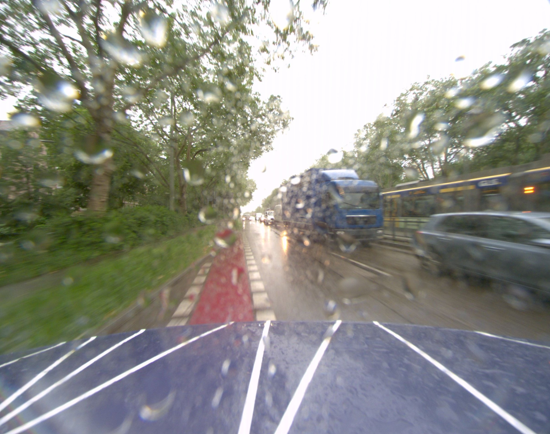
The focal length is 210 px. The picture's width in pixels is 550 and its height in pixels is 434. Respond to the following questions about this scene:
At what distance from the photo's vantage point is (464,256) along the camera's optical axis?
425cm

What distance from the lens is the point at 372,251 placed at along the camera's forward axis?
28.4 ft

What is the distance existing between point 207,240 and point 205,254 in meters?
2.93

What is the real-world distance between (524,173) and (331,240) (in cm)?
731

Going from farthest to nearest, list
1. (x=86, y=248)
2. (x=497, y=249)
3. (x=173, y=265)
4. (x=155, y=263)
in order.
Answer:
(x=86, y=248), (x=173, y=265), (x=155, y=263), (x=497, y=249)

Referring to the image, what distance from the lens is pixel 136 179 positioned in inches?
1026

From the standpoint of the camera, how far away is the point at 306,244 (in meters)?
11.3

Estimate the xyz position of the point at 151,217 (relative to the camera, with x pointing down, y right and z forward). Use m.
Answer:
(0.05, -7.12, 11.80)

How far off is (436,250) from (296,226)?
9312 millimetres

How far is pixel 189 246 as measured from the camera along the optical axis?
28.7 feet

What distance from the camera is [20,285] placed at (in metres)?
4.55

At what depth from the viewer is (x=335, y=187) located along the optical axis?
29.2ft

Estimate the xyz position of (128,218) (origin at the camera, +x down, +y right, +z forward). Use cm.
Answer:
(9, -676, 938)

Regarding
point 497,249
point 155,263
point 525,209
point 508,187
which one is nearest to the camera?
point 497,249

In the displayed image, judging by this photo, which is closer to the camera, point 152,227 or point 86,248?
point 86,248

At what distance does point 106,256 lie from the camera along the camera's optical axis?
7372mm

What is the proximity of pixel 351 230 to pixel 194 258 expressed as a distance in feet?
20.2

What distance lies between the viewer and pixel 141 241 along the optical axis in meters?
10.4

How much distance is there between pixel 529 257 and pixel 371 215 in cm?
544

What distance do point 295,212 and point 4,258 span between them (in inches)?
471

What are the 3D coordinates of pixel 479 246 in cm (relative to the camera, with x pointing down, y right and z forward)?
(56, 389, 413)

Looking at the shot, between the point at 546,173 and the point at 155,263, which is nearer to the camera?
the point at 155,263

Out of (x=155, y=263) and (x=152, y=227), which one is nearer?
(x=155, y=263)
